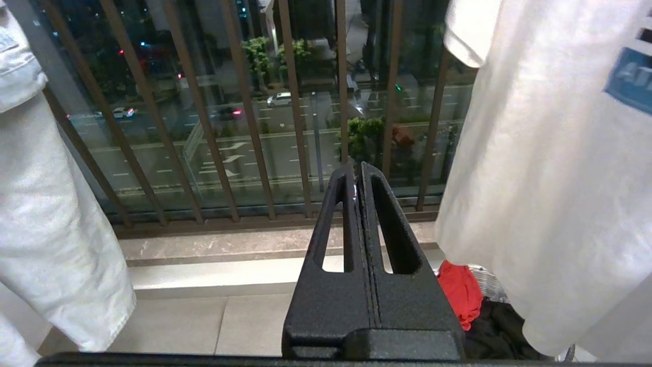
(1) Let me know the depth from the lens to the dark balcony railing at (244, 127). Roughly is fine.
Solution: 981 mm.
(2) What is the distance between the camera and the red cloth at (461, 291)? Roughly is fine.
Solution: 869 mm.
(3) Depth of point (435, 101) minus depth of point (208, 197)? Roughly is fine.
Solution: -231 mm.
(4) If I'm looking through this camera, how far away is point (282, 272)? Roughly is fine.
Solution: 1229 mm.
